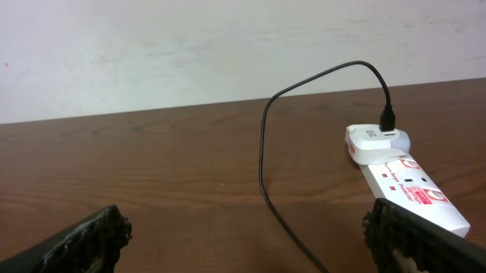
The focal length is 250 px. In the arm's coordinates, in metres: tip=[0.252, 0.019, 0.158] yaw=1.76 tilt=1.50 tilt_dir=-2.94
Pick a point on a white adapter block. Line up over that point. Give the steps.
White adapter block: pixel (400, 183)
Spot straight below the gripper: below the picture
Offset right in the picture ≈ 0.167 m
Offset up in the picture ≈ 0.158 m
Picture right, in the arm's axes = (cos(yaw), sin(yaw)) = (cos(1.76), sin(1.76)) = (-0.188, 0.982)
Picture up, in the arm's axes = (-sin(yaw), cos(yaw)) = (-0.982, -0.188)
Move = offset right × picture right + offset up × picture up = 0.167 × (-0.188, 0.982) + 0.158 × (-0.982, -0.188) = (-0.187, 0.134) m
Target = tip + move = (0.252, 0.019) + (-0.187, 0.134) = (0.065, 0.153) m
Distance to move = √((-0.187)² + 0.134²) = 0.230 m
Lined up before the move (within 0.02 m)? 0.230 ≥ 0.02, so no
